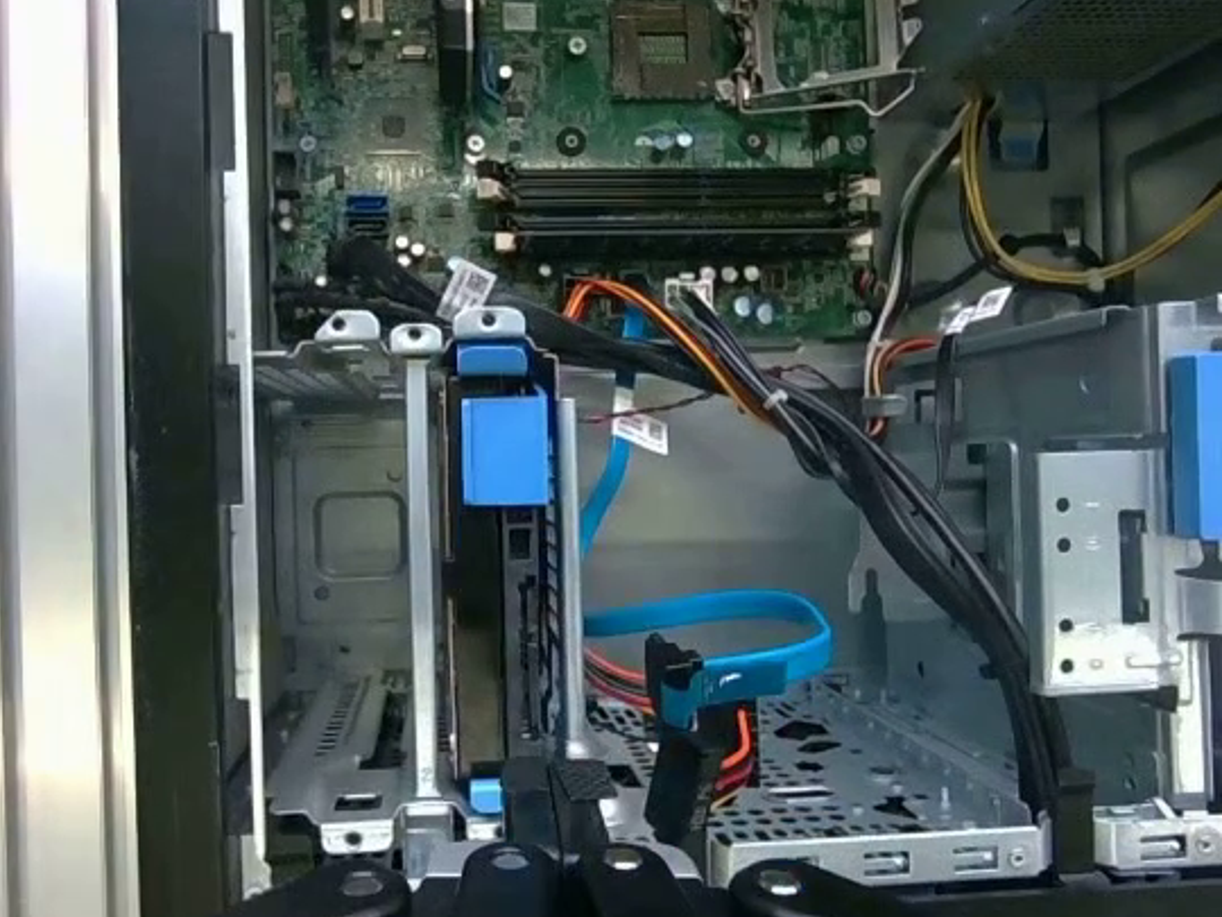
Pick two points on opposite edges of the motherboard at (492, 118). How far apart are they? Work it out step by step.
Actual size ≈ 24.1 cm
Edges: (274, 118), (870, 118)
Size in the image = 870 - 274 = 596 px
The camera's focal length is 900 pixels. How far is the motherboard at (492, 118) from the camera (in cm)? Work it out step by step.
Distance from the camera = focal length × actual size / size in the image = 900 × 24.1 / 596 = 36.4 cm
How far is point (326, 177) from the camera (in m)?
0.354
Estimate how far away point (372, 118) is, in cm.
35.6
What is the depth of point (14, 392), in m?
0.365
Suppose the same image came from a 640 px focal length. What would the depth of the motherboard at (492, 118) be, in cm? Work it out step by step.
Distance from the camera = focal length × actual size / size in the image = 640 × 24.1 / 596 = 25.9 cm
